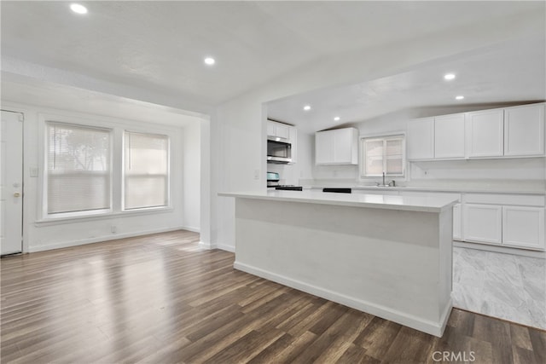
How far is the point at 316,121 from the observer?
18.1ft

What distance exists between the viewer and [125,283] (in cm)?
276

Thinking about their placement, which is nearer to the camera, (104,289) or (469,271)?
(104,289)

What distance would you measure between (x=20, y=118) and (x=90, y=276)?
2681 mm

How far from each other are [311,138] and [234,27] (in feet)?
14.1

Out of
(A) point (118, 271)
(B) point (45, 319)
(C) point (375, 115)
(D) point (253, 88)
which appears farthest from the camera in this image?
(C) point (375, 115)

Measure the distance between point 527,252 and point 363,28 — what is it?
12.6 ft

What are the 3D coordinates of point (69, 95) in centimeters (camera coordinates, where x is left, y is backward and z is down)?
(266, -352, -113)

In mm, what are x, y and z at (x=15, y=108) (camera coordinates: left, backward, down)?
(3635, -3799, -1037)

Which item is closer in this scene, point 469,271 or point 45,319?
point 45,319

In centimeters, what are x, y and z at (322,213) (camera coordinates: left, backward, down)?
(-45, -246, 29)

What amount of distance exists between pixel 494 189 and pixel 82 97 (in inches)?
236

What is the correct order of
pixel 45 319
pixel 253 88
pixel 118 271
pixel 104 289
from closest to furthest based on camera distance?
pixel 45 319 < pixel 104 289 < pixel 118 271 < pixel 253 88

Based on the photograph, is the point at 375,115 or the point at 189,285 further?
the point at 375,115

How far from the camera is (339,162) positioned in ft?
19.1

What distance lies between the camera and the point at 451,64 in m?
3.05

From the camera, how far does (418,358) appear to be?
63.3 inches

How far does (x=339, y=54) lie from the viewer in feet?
9.41

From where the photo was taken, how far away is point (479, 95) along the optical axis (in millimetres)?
3939

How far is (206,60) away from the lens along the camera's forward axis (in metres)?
2.96

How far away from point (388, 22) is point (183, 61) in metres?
2.05

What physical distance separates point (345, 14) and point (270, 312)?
254 centimetres

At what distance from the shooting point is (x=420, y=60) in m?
2.38
